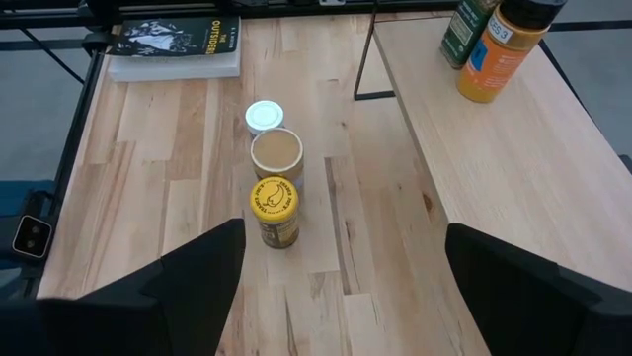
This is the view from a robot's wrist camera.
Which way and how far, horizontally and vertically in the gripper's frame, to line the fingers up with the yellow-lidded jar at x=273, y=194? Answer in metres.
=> Left: 0.06 m and down: 0.07 m
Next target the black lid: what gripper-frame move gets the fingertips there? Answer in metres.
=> Right: 0.16 m, up: 0.09 m and forward: 0.19 m
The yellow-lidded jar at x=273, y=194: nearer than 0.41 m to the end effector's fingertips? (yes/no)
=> Yes
